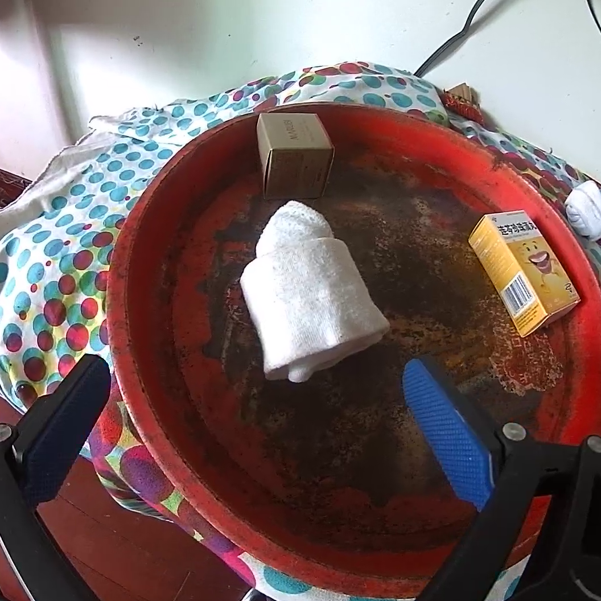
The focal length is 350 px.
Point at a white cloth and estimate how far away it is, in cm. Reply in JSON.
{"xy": [313, 313], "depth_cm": 13.9}
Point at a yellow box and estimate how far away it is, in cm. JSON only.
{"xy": [529, 277], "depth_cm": 17.6}
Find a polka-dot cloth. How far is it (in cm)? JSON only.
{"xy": [32, 313], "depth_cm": 29.5}
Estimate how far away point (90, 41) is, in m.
0.519
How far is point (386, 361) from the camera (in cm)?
17.4
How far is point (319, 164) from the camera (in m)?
0.221
